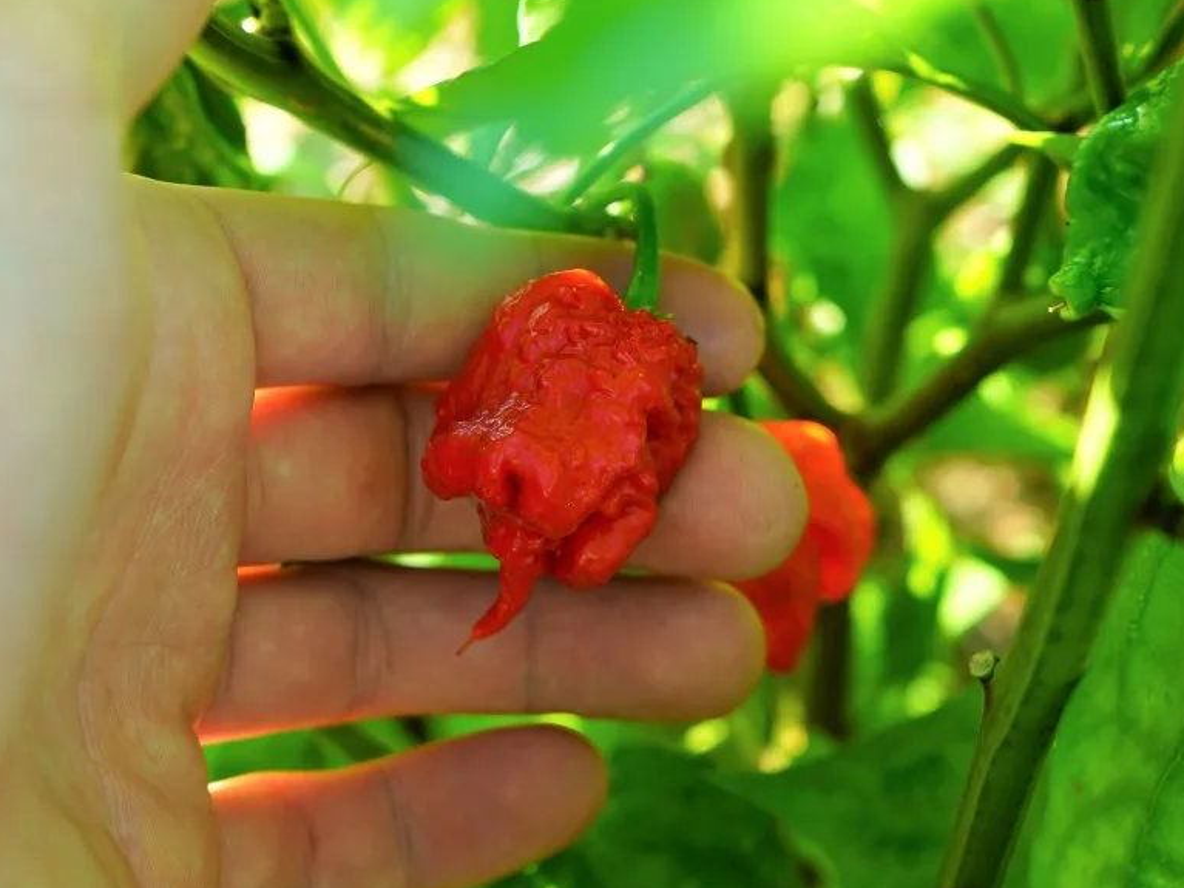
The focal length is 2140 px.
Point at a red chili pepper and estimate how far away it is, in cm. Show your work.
Location: (565, 433)
Edges: (504, 627), (608, 288)
Span in the image = sqrt((608 - 504)**2 + (627 - 288)**2) = 355 px
Physical span ~ 4.7 cm
Distance = focal length * physical span / span in the image = 2140 * 4.7 / 355 = 28.3 cm
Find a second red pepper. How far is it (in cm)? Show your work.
Location: (815, 547)
Edges: (788, 671), (831, 433)
Span in the image = sqrt((831 - 788)**2 + (671 - 433)**2) = 242 px
Physical span ~ 3.7 cm
Distance = focal length * physical span / span in the image = 2140 * 3.7 / 242 = 32.7 cm
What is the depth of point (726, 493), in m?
0.312
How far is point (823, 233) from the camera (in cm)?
40.4
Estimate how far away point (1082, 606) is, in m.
0.238
